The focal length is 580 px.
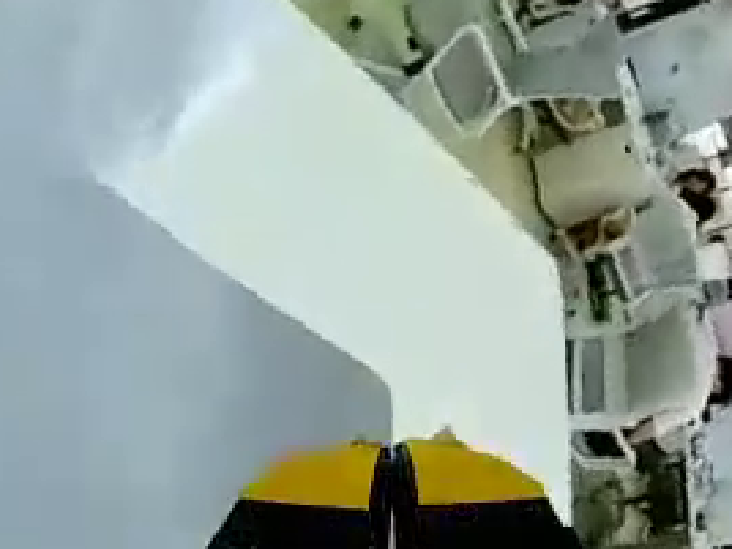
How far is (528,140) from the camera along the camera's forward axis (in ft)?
12.082

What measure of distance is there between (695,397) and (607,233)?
1.726m

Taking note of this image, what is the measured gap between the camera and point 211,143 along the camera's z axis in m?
0.423

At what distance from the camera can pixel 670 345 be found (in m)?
2.064

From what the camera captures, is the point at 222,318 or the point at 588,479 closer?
the point at 222,318

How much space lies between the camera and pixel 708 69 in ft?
14.196

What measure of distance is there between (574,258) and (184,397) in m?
3.664

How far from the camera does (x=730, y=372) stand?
2.141 m

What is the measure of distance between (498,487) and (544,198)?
12.163ft

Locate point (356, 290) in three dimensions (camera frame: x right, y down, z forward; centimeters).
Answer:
(-0.9, 1.5, 53.6)

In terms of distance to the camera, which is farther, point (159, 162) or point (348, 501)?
point (159, 162)

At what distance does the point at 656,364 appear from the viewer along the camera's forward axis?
205.9cm

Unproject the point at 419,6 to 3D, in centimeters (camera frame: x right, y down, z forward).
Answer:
(17.8, -90.4, 179.5)

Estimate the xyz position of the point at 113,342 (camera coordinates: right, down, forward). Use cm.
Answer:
(-14.0, 4.2, 29.9)

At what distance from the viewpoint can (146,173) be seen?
366 mm

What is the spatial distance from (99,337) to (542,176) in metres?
3.601

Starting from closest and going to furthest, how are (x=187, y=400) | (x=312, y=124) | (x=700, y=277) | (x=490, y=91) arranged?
1. (x=187, y=400)
2. (x=312, y=124)
3. (x=490, y=91)
4. (x=700, y=277)

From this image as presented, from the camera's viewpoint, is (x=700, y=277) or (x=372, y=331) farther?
(x=700, y=277)

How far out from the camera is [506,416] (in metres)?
0.746

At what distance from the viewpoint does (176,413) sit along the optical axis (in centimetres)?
32.7

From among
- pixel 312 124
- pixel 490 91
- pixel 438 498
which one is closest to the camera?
pixel 438 498

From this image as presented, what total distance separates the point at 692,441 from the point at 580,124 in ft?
6.786

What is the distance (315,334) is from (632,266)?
3.349 m
